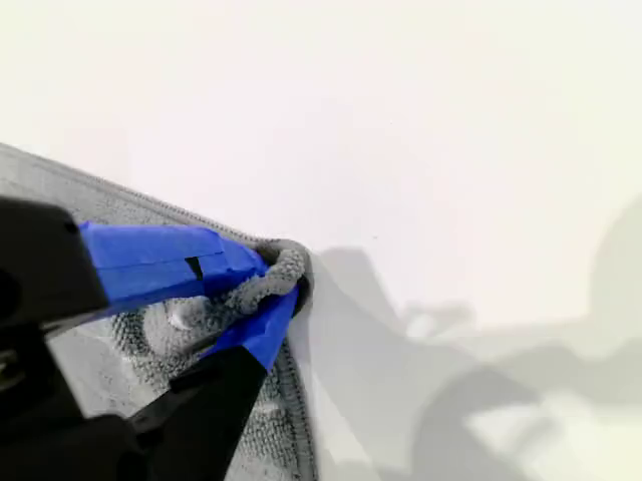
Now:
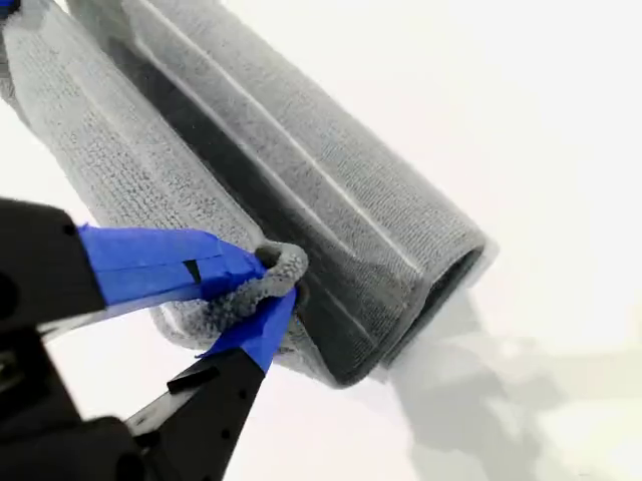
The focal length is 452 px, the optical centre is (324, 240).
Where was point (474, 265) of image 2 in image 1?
out of view
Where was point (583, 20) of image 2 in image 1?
[612, 331]
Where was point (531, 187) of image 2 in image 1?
out of view
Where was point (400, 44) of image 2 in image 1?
[362, 328]
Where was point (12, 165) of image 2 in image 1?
out of view
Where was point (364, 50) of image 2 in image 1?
[317, 329]
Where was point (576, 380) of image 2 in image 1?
out of view
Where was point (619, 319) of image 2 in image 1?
out of view
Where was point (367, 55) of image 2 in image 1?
[322, 335]
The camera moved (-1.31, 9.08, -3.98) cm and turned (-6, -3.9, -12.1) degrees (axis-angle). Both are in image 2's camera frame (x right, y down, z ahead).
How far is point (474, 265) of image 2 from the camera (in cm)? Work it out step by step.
In image 1: out of view, so can't triangulate
Depth by eye ≈ 17.6 cm
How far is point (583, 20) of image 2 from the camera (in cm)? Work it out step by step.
In image 1: (612, 331)
Lens distortion: small
With the camera's turn undone = (612, 331) rotated by (6, 3.9, 12.1) degrees = (628, 348)
Shift in y = 348 - 20 = 328 px
Pixels from centre = 348 - 240 = 108 px
Depth = (focal length * move down - pixels from centre * move ahead) / shift = (452 * 9.08 - 108 * (-3.98)) / 328 = (4104.16 - (-429.84)) / 328 = 4534 / 328 = 13.8 cm
